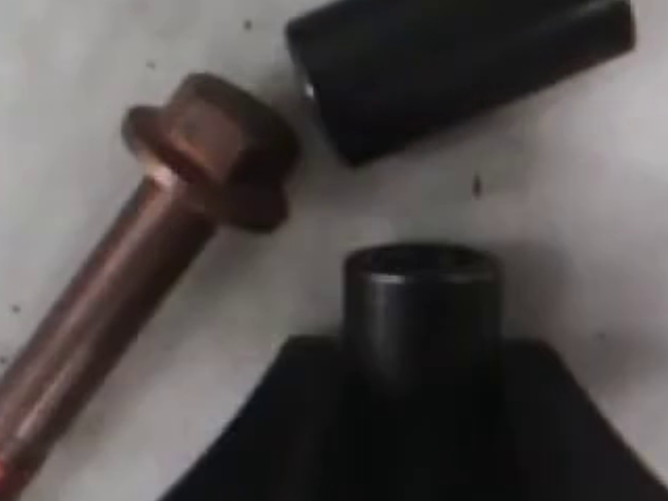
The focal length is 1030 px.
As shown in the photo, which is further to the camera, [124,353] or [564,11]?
[124,353]

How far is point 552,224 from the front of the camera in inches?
4.73

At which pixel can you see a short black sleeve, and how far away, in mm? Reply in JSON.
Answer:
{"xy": [422, 416], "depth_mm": 103}

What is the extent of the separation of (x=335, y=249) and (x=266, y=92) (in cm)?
2.0

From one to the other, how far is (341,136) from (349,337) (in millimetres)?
21

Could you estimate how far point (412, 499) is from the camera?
0.341ft

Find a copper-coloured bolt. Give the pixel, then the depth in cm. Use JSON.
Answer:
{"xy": [80, 332], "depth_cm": 11.8}

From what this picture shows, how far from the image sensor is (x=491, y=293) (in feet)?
0.34

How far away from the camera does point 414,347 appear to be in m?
0.10

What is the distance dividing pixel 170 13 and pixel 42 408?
47mm

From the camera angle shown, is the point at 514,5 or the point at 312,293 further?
the point at 312,293

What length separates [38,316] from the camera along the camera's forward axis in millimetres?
130

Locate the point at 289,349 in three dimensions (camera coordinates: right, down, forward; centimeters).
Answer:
(-0.5, 1.1, 11.3)

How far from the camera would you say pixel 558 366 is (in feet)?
0.35

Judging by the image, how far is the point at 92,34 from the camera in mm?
121

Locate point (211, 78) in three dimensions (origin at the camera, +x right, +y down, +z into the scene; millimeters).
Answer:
(-13, -19, 111)

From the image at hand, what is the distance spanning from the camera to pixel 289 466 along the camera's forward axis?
3.53 inches

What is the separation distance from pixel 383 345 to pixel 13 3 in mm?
60
